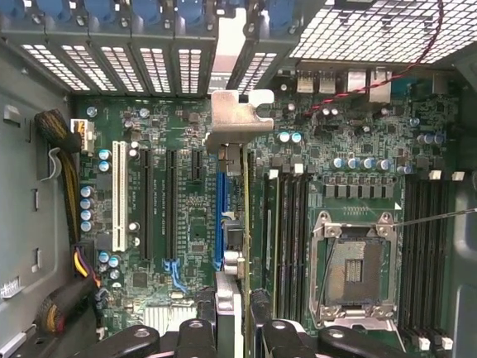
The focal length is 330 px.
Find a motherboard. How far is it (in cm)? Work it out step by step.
Position in the image: (336, 169)
Opposite edges: (82, 211), (408, 219)
Size in the image = sqrt((408 - 82)^2 + (219 - 211)^2) = 326 px
True size: about 27.4 cm
Distance from the camera = focal length * true size / size in the image = 330 * 27.4 / 326 = 27.7 cm
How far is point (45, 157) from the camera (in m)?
0.217
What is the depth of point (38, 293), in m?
0.209
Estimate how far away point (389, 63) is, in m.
0.236
